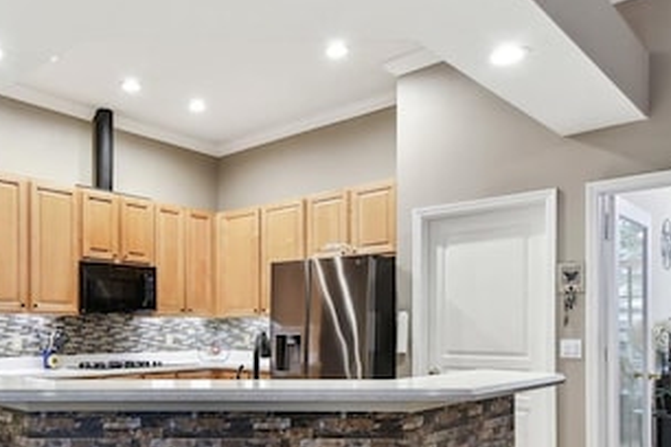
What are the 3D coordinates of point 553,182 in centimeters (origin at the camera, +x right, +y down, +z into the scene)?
(127, -21, 414)

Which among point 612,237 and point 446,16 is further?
point 612,237

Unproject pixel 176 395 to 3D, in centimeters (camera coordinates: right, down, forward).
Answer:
(-51, 55, 190)

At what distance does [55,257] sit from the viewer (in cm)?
467

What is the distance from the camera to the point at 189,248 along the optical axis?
5.80 metres

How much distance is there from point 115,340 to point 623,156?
407 centimetres

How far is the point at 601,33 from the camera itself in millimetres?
3293

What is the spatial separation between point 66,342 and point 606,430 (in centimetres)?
401

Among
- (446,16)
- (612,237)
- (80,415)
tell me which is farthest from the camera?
(612,237)

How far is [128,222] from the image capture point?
5280 millimetres

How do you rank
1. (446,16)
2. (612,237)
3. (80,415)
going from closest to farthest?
(80,415) < (446,16) < (612,237)

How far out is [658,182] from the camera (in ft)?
12.6

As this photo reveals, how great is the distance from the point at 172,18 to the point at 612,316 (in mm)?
3060

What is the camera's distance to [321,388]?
2.02 m

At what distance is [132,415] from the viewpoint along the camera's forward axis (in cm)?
206

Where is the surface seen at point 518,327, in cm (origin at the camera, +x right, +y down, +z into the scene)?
(113, 69, 420)

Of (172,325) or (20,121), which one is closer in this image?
(20,121)

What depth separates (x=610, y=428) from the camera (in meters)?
3.88

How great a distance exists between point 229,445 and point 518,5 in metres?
1.94

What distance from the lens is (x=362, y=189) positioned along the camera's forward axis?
5.10 metres

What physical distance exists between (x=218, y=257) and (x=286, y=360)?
1.67 metres

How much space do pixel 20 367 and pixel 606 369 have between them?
4.12 metres

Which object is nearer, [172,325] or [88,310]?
[88,310]
